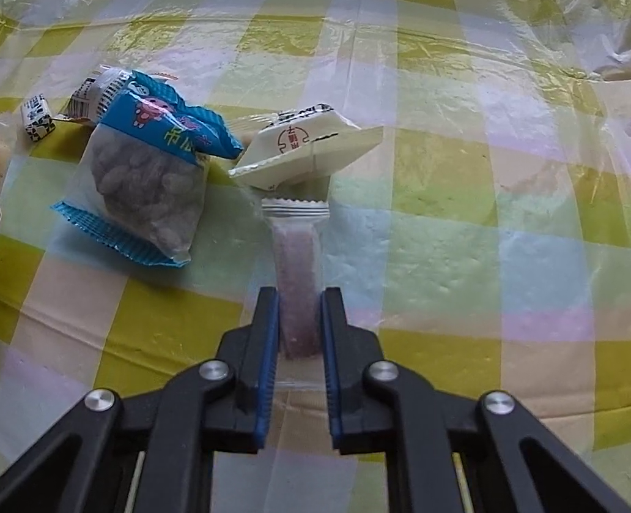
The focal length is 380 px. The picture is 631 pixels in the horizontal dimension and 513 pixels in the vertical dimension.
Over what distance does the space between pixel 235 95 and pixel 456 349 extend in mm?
183

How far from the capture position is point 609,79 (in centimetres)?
21.5

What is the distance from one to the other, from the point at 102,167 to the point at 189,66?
0.121m

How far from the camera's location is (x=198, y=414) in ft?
0.229

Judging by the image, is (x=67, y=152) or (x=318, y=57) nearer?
(x=67, y=152)

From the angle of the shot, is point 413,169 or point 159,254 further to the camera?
point 413,169

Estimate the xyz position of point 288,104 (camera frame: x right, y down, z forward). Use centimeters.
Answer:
(-1.5, -8.6, 20.3)

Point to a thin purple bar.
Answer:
[296, 269]

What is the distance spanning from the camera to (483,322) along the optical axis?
152 mm

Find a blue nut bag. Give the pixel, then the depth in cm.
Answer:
(150, 165), 13.7 cm

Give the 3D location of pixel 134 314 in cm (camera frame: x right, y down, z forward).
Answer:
(-7.9, 2.8, 15.0)

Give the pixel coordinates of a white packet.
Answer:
(309,150)

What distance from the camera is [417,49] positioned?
0.231 metres

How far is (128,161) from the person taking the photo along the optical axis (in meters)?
0.137

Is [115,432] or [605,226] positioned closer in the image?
[115,432]

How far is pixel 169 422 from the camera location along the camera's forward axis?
0.066 m

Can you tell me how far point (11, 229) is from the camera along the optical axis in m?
0.165

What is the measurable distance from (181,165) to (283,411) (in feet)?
0.345

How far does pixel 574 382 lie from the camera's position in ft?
0.454

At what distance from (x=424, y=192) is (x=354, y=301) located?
0.067 m
